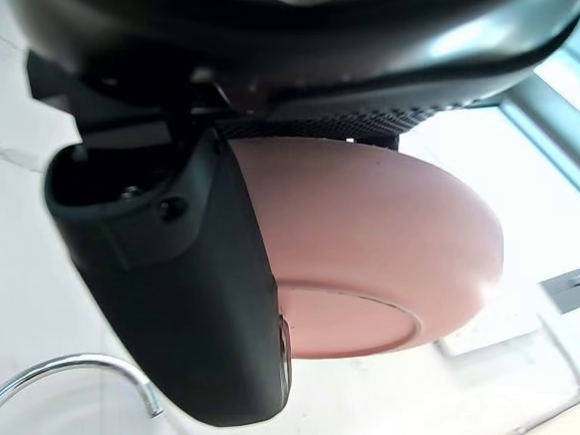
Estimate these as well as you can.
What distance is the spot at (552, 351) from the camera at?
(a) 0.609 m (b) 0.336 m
a
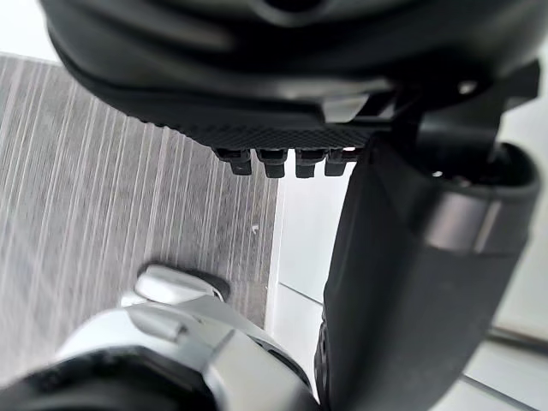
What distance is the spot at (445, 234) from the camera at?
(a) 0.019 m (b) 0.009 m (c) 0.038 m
c
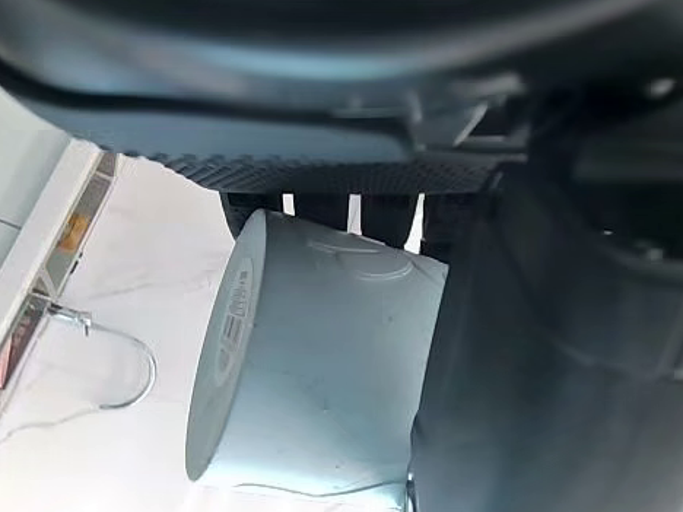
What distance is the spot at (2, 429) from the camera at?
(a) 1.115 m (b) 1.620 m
a
